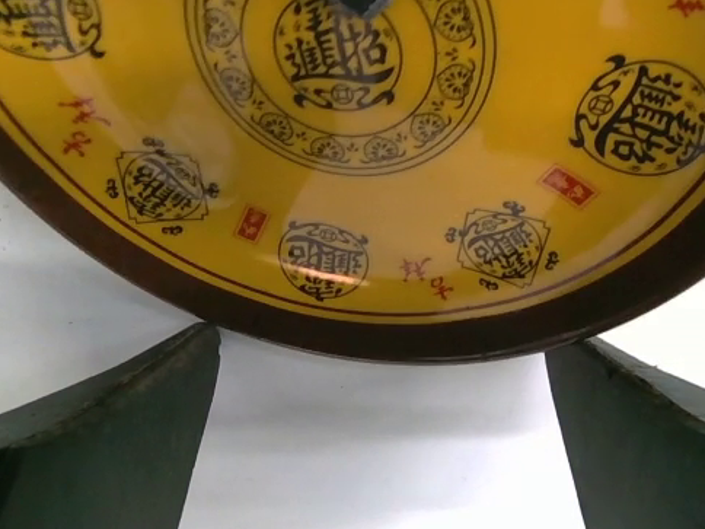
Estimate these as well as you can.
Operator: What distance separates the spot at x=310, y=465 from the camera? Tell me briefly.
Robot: Roughly 16.8 centimetres from the viewpoint.
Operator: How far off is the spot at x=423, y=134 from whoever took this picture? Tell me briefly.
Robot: 12.2 centimetres.
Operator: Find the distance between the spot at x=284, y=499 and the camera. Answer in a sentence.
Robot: Its depth is about 17.3 centimetres.
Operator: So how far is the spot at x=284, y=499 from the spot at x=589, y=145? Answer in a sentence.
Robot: My estimate is 13.2 centimetres.
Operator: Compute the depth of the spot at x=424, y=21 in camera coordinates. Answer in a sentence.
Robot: It's roughly 11.3 centimetres from the lens.
